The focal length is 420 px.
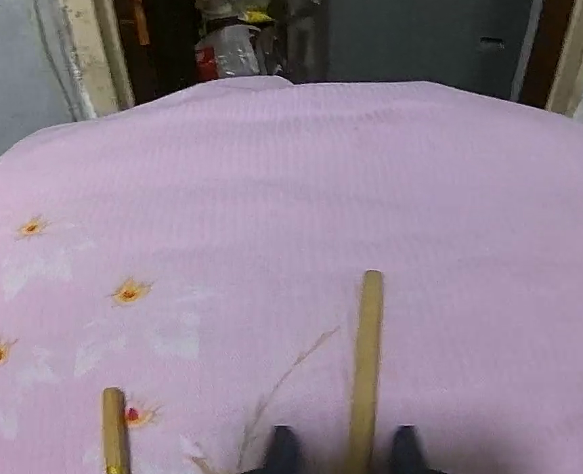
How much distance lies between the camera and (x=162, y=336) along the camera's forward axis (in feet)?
0.472

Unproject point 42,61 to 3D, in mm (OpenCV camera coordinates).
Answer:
(-326, -250, 446)

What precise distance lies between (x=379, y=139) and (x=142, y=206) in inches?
4.82

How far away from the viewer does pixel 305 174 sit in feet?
0.646

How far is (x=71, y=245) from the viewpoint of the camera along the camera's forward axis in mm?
174

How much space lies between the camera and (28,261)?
0.558 ft

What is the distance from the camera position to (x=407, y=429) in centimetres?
10.9

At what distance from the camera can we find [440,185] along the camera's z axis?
0.638 feet

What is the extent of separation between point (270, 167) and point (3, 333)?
5.67 inches

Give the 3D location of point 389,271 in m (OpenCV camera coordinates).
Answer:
(0.038, 0.013, 0.160)

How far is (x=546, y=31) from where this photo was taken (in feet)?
1.859

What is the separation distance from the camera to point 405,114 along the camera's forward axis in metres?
0.232

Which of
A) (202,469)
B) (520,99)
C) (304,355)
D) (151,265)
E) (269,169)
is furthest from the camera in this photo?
(520,99)

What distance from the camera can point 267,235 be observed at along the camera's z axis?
0.173 m

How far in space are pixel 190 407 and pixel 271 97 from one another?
18.3 cm

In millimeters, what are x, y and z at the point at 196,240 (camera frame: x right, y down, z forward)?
(-40, 1, 173)

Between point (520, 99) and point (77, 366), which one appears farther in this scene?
point (520, 99)

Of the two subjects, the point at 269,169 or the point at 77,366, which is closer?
the point at 77,366

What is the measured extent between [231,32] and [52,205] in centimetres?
136.4

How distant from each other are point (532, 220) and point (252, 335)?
144mm

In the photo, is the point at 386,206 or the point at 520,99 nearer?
the point at 386,206

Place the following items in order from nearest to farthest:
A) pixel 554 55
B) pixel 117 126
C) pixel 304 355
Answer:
1. pixel 304 355
2. pixel 117 126
3. pixel 554 55

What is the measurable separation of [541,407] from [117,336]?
6.14 inches
